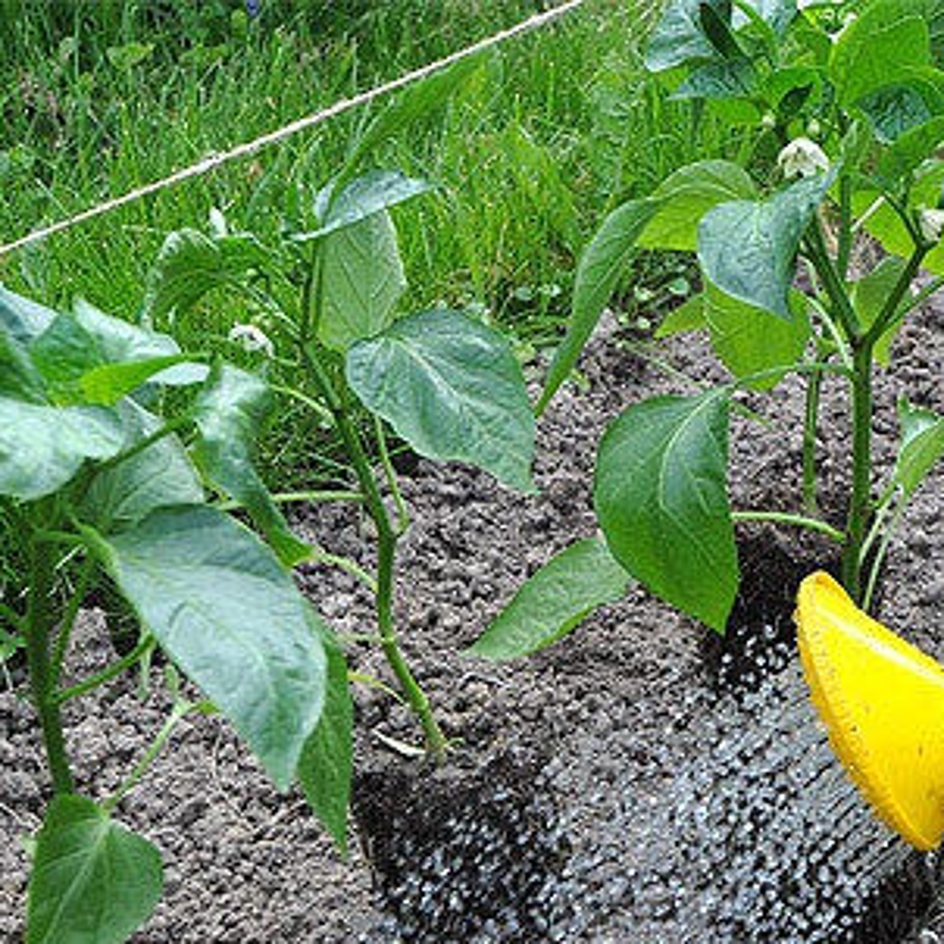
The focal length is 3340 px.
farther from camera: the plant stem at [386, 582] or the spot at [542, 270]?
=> spot at [542, 270]
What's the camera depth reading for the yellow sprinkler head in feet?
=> 3.8
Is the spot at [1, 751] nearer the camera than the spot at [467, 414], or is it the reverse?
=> spot at [467, 414]
